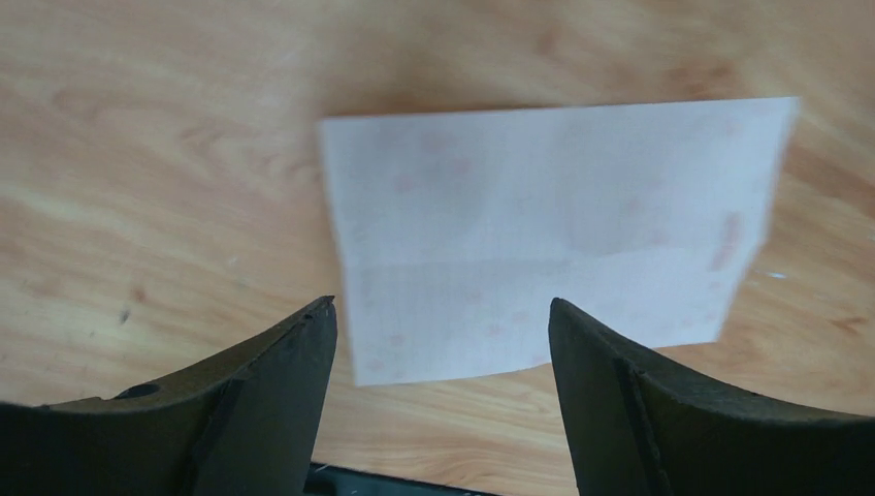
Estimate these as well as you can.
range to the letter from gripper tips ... 3.4 in
